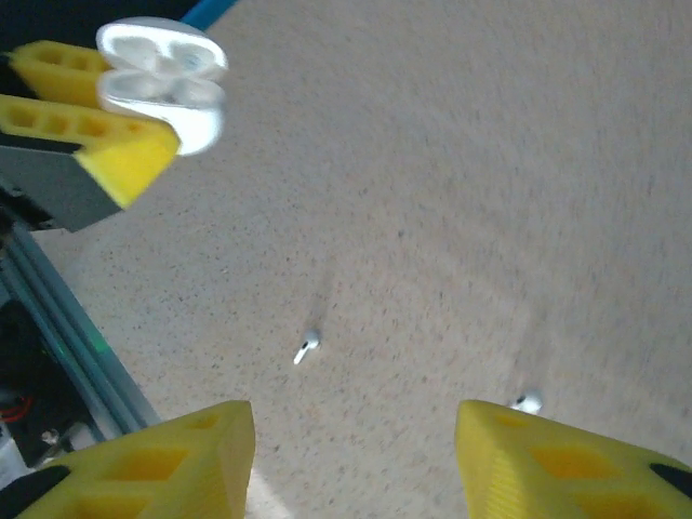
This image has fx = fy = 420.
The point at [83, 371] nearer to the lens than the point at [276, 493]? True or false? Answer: false
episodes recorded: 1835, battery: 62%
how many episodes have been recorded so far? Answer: 1835 episodes have been recorded.
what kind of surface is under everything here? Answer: it's a light beige, speckled surface.
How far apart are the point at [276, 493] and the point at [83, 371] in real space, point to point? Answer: roughly 25.2 centimeters
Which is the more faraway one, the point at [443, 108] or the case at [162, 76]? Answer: I think the point at [443, 108].
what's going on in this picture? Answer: a yellow gripper at the upper left is holding an open white earbud case, while two white earbuds lie below and another pair of yellow gripper fingers shows at the bottom edge.
